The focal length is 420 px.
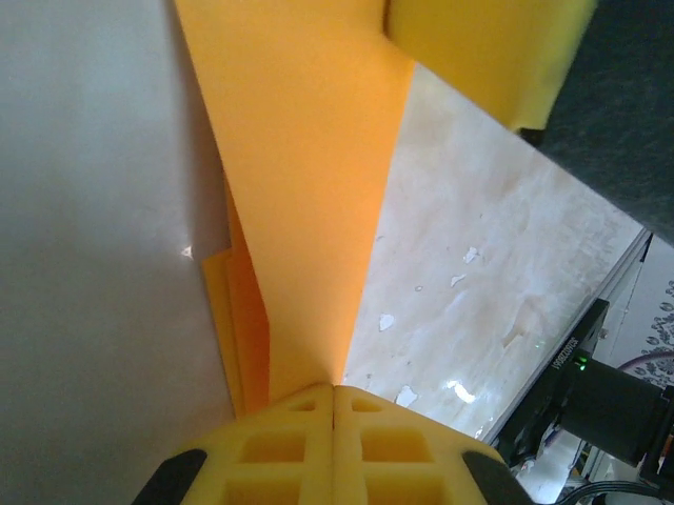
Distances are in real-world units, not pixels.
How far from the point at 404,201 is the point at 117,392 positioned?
7.7cm

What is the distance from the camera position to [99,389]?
6.5 cm

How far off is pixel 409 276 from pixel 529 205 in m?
0.085

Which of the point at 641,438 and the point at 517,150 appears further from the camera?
the point at 641,438

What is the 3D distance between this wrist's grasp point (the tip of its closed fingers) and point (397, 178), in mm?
56

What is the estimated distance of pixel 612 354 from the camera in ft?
2.010

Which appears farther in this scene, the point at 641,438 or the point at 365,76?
the point at 641,438

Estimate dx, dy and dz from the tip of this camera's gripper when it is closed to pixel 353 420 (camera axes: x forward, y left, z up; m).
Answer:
(-0.019, -0.003, 0.005)

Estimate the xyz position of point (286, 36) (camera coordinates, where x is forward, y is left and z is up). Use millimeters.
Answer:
(65, 7, 35)

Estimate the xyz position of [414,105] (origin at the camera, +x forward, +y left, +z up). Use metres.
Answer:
(0.098, -0.020, 0.036)

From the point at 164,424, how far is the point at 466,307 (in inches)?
4.67

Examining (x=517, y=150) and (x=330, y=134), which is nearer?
(x=330, y=134)

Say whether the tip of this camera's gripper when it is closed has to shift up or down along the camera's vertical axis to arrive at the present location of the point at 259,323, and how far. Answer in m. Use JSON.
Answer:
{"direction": "up", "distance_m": 0.021}

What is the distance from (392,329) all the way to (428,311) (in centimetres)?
1.9

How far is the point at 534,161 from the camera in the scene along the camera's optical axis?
162mm

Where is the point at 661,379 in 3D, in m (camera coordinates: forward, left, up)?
(0.570, -0.462, -0.172)

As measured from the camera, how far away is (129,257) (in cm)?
6.1

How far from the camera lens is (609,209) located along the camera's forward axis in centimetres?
29.3

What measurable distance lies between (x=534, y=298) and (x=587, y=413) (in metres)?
0.147

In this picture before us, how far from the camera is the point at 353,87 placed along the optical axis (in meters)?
0.077

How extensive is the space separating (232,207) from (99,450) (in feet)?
0.151

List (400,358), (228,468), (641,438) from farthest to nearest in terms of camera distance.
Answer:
(641,438)
(400,358)
(228,468)

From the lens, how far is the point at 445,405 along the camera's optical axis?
0.179m

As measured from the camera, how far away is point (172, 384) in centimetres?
7.4

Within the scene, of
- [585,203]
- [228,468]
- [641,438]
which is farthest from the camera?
[641,438]

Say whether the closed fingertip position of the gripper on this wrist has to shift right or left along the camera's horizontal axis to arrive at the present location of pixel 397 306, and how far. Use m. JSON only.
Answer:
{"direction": "right", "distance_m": 0.019}

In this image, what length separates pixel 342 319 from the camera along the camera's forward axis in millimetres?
95
